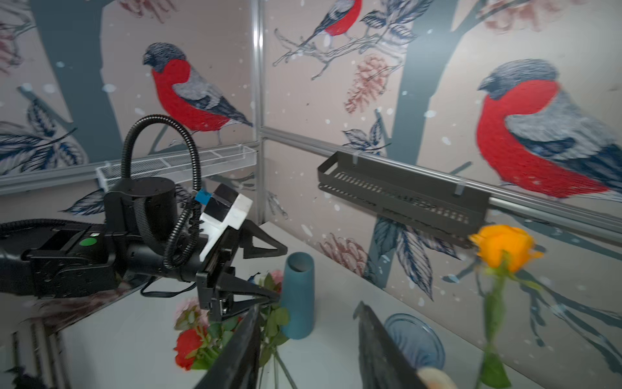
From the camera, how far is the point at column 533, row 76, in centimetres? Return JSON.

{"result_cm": 44}

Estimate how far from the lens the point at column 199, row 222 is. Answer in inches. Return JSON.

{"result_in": 11}

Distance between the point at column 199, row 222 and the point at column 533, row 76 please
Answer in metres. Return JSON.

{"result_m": 0.66}

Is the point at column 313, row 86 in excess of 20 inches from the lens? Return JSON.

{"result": true}

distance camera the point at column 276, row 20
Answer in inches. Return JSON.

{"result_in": 30}

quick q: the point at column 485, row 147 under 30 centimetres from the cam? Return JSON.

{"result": false}

